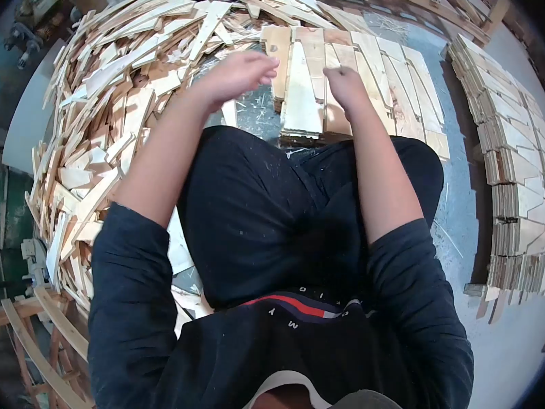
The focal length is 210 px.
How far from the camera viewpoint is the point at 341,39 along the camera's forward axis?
0.508m

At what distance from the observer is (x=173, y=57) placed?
60.1 cm

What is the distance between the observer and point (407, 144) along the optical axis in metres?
0.288

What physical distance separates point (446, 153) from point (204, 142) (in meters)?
0.650

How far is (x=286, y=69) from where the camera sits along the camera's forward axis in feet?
1.686

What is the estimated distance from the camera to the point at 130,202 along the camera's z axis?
206 millimetres

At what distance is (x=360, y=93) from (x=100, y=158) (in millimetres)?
679

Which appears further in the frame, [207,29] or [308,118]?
[207,29]

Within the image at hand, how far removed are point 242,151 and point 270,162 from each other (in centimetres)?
4.9

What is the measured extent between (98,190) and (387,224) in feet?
1.969

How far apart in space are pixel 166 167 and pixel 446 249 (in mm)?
785

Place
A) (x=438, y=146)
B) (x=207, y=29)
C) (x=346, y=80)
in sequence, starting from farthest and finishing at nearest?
(x=207, y=29), (x=438, y=146), (x=346, y=80)

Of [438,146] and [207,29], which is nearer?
[438,146]

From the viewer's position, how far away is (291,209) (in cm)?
34.7

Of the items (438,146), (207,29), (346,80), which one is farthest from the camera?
(207,29)

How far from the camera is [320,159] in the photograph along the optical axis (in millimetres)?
424

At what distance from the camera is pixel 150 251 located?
211 millimetres

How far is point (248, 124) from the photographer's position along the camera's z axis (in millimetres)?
632

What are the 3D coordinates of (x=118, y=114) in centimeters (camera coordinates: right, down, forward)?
(-50.5, -30.2, 50.8)

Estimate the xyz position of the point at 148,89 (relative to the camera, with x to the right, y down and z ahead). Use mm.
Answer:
(-418, -399, 545)

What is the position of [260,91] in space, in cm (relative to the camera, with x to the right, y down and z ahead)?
(-3.9, -38.8, 64.3)

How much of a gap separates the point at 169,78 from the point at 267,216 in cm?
64.0
